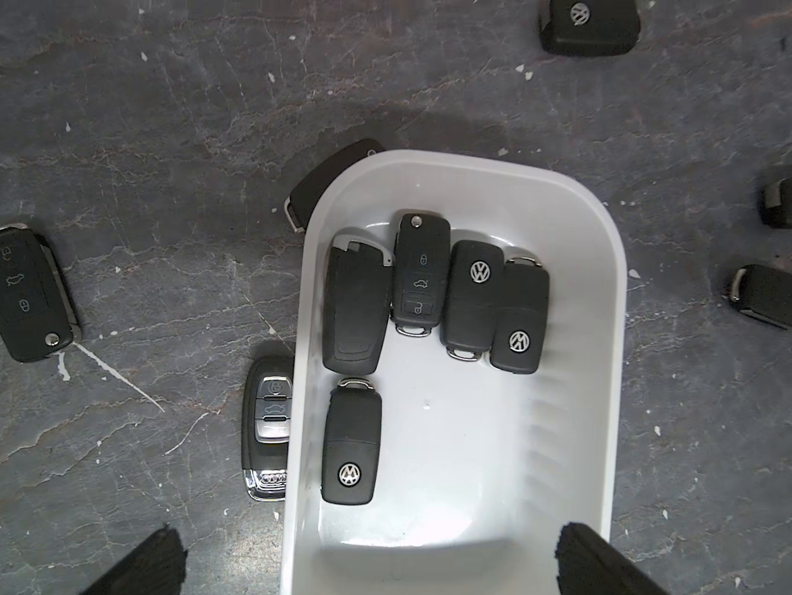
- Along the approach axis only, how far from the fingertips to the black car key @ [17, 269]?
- approx. 13.5 cm
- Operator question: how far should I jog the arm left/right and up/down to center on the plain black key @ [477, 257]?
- right by 6.5 cm, up by 2.0 cm
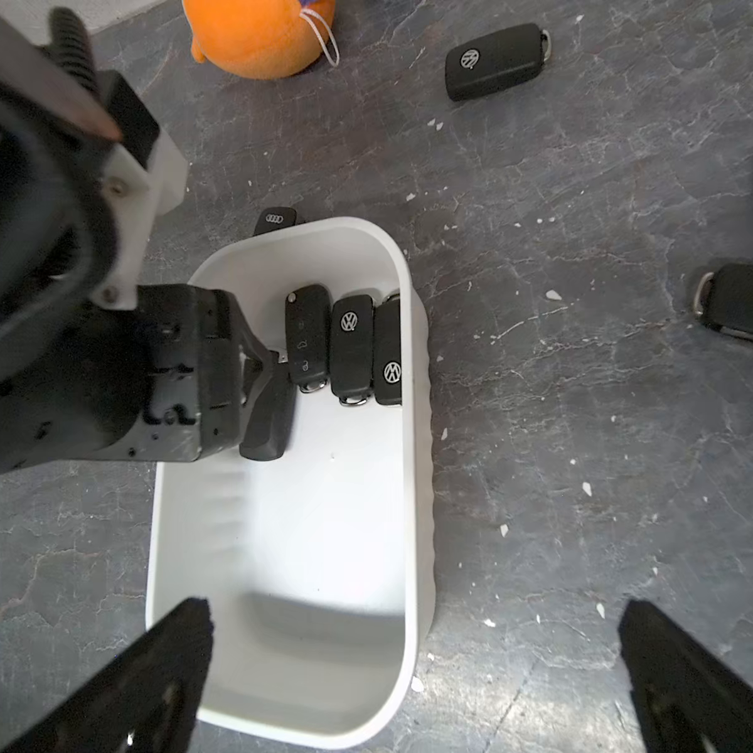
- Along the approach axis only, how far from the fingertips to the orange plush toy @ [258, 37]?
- approx. 29.8 cm
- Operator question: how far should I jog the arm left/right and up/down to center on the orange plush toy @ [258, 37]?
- left by 11.7 cm, up by 15.4 cm
